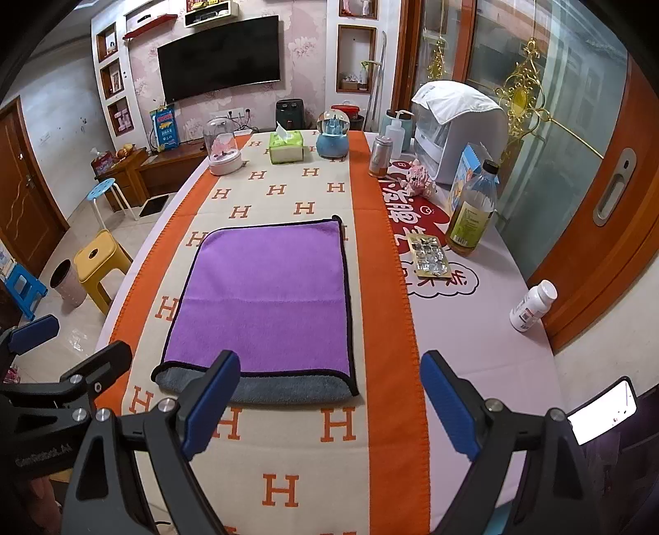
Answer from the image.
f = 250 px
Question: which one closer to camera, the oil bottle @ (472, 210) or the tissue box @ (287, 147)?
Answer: the oil bottle

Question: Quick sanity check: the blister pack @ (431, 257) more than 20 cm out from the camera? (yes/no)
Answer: yes

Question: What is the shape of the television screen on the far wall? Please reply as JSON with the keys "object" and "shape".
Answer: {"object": "television screen", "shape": "rectangular"}

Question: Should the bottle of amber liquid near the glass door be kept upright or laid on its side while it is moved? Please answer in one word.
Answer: Upright

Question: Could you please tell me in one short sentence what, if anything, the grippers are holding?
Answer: The grippers are not holding anything.

